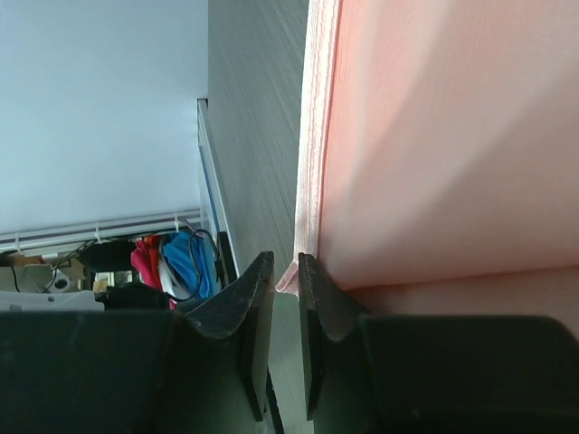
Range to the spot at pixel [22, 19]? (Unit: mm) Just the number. 361
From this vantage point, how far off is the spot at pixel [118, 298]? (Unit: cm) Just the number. 33.3
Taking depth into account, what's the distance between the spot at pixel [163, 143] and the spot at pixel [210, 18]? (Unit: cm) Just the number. 27.7
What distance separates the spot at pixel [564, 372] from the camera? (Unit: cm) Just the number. 3.1
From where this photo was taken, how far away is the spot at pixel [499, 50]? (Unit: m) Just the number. 0.062
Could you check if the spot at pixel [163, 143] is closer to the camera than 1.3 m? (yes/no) yes
